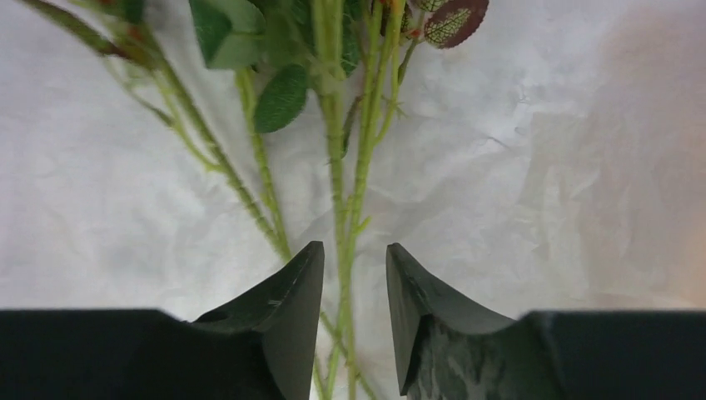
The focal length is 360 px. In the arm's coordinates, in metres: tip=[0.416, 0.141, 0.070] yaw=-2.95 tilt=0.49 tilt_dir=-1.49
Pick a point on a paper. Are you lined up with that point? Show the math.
Paper: at (538, 191)
Going straight down, the gripper lands at: (349, 195)
Error right in the picture: about 0.113 m
Error up in the picture: about -0.002 m
Picture right, in the arm's axes = (cos(yaw), sin(yaw)) = (cos(-2.95), sin(-2.95)) = (-0.982, -0.190)
Picture up, in the arm's axes = (-sin(yaw), cos(yaw)) = (0.190, -0.982)
Move = error right * picture right + error up * picture up = 0.113 * (-0.982, -0.190) + (-0.002) * (0.190, -0.982) = (-0.111, -0.020) m
Goal = tip + move = (0.416, 0.141) + (-0.111, -0.020) = (0.305, 0.121) m
Distance to move = sqrt((-0.111)^2 + (-0.020)^2) = 0.113 m
Lined up (within 0.02 m)? 0.113 >= 0.02, so no
